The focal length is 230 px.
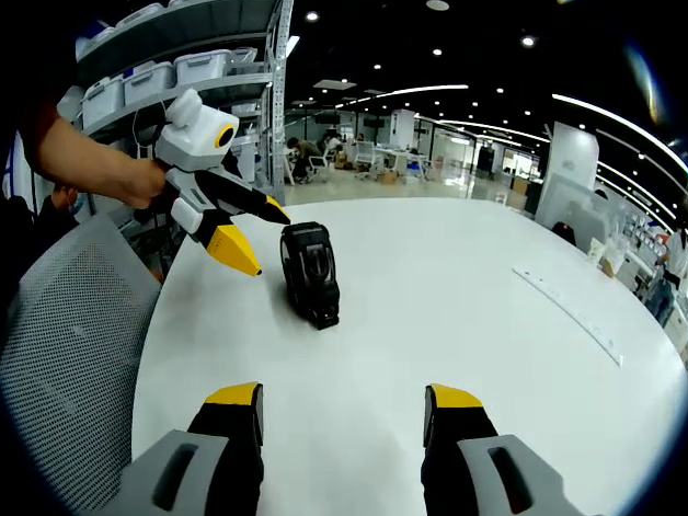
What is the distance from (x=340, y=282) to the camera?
304mm

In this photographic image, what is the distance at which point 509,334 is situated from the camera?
219mm

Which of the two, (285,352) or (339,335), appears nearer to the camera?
(285,352)

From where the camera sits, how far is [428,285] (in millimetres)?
303

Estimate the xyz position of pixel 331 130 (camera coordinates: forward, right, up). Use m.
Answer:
(4.967, -0.301, 3.052)

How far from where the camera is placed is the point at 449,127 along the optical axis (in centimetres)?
478.9

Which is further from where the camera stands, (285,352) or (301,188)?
(301,188)

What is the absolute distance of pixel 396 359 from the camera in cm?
19.8

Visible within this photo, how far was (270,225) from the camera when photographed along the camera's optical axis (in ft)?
1.570

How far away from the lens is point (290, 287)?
253mm

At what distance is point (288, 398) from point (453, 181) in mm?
5174

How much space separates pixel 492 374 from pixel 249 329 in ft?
0.845

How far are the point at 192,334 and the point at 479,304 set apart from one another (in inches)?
14.06

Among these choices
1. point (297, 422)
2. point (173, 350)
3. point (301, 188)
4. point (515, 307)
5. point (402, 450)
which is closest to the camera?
point (402, 450)

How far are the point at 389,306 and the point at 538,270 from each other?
1.209ft

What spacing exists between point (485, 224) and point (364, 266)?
0.449 m

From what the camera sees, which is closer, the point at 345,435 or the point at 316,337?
the point at 345,435

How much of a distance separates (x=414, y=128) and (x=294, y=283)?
5963mm

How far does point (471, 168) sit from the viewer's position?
14.923ft

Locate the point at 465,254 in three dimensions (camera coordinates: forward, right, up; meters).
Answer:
(0.390, 0.224, 0.009)

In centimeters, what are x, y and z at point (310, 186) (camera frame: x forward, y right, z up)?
(376.5, -56.1, 120.5)

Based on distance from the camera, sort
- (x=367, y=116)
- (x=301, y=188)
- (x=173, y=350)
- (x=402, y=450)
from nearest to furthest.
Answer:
1. (x=402, y=450)
2. (x=173, y=350)
3. (x=301, y=188)
4. (x=367, y=116)

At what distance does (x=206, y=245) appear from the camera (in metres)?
0.158
